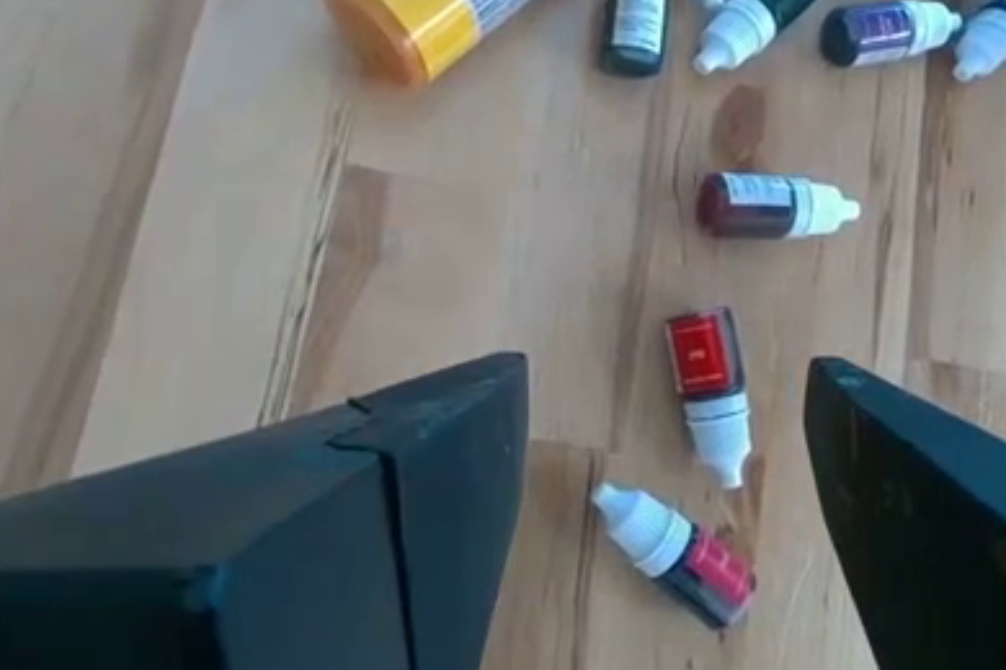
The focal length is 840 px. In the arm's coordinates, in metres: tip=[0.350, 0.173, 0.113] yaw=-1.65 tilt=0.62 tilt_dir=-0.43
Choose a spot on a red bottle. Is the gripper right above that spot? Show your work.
Red bottle: at (710, 362)
Going straight down, the gripper lands at: (526, 413)
Gap right in the picture: about 0.047 m
Gap up in the picture: about 0.014 m
Picture right, in the arm's axes = (cos(yaw), sin(yaw)) = (cos(-1.65), sin(-1.65)) = (-0.079, -0.997)
Picture up, in the arm's axes = (-sin(yaw), cos(yaw)) = (0.997, -0.079)
Move = gap right * picture right + gap up * picture up = 0.047 * (-0.079, -0.997) + 0.014 * (0.997, -0.079) = (0.010, -0.048) m
Goal = tip + move = (0.350, 0.173) + (0.010, -0.048) = (0.360, 0.125) m
Length of the move = sqrt(0.010^2 + (-0.048)^2) = 0.049 m
Lined up (within 0.02 m)? 0.049 >= 0.02, so no
